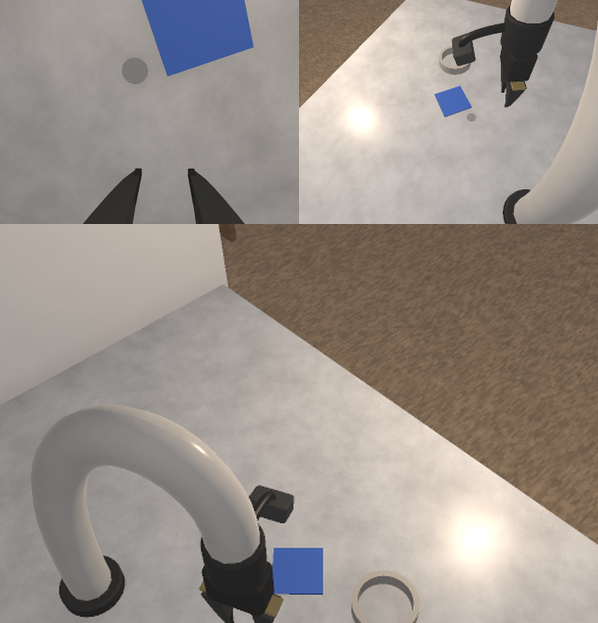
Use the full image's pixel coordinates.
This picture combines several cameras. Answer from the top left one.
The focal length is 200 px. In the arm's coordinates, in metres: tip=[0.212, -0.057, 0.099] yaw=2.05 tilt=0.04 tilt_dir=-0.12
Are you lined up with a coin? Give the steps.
Coin: pixel (135, 71)
Going straight down, the gripper lands at: (165, 151)
Gap right in the picture ≈ -0.026 m
Gap up in the picture ≈ 0.079 m
Picture right, in the arm's axes = (cos(yaw), sin(yaw)) = (cos(2.05), sin(2.05)) = (-0.461, 0.887)
Picture up, in the arm's axes = (-sin(yaw), cos(yaw)) = (-0.887, -0.461)
Move = gap right × picture right + gap up × picture up = -0.026 × (-0.461, 0.887) + 0.079 × (-0.887, -0.461) = (-0.058, -0.059) m
Goal = tip + move = (0.212, -0.057) + (-0.058, -0.059) = (0.154, -0.116) m
Length of the move = √((-0.058)² + (-0.059)²) = 0.083 m
Lined up (within 0.02 m)? 0.083 ≥ 0.02, so no
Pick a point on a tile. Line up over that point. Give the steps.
Tile: pixel (195, 20)
Going straight down, the gripper lands at: (165, 151)
Gap right in the picture ≈ 0.022 m
Gap up in the picture ≈ 0.119 m
Picture right, in the arm's axes = (cos(yaw), sin(yaw)) = (cos(2.05), sin(2.05)) = (-0.461, 0.887)
Picture up, in the arm's axes = (-sin(yaw), cos(yaw)) = (-0.887, -0.461)
Move = gap right × picture right + gap up × picture up = 0.022 × (-0.461, 0.887) + 0.119 × (-0.887, -0.461) = (-0.116, -0.035) m
Goal = tip + move = (0.212, -0.057) + (-0.116, -0.035) = (0.096, -0.092) m
Length of the move = √((-0.116)² + (-0.035)²) = 0.121 m
Lined up already (within 0.02 m)? 0.121 ≥ 0.02, so no
